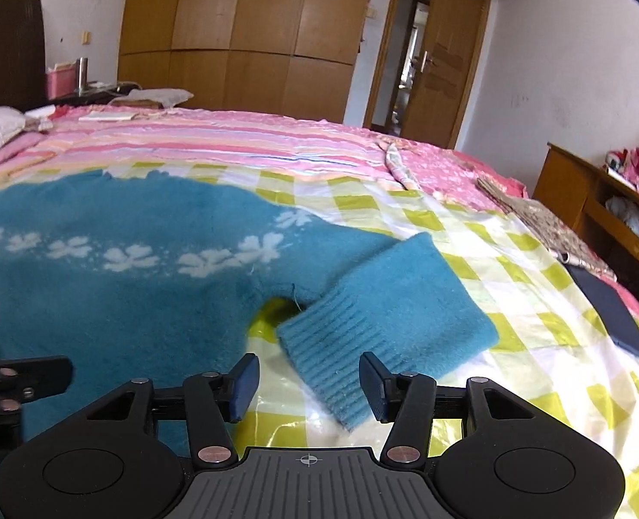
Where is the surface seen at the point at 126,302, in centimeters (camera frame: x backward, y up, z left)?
(-19.1, -2.7, 13.2)

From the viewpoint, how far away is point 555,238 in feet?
1.961

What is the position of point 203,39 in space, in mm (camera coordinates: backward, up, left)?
(-1646, 1457, 737)

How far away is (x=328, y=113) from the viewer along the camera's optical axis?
205.1cm

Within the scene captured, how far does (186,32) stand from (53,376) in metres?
2.287

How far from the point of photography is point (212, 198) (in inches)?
12.73

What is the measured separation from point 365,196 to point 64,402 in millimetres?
418

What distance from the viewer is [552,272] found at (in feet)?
1.325

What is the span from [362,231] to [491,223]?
0.331 m

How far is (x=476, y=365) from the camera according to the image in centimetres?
21.9

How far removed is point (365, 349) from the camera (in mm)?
199

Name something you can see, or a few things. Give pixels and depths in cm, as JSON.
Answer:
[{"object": "ribbed cuff", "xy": [336, 364], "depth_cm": 19.0}, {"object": "yellow-checked sheet", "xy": [504, 372], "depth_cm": 22.1}]

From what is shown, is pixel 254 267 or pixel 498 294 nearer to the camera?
pixel 254 267

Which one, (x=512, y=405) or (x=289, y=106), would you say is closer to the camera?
(x=512, y=405)

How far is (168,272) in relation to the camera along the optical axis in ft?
0.730

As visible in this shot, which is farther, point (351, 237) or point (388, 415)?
point (351, 237)

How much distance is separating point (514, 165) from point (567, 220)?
1.158 m

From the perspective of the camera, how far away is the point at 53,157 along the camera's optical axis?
52.7 centimetres
